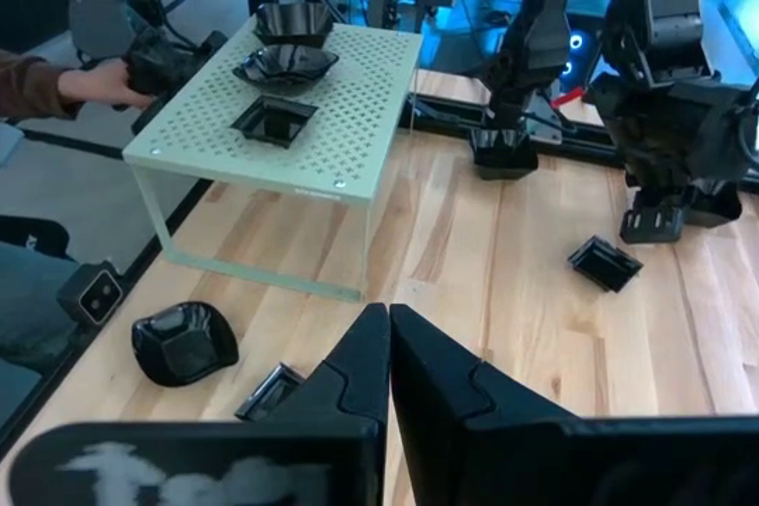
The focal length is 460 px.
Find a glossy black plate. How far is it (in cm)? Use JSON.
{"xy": [293, 23], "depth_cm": 52.0}
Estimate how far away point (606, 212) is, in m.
0.589
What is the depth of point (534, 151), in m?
0.627
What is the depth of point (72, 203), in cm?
179.0
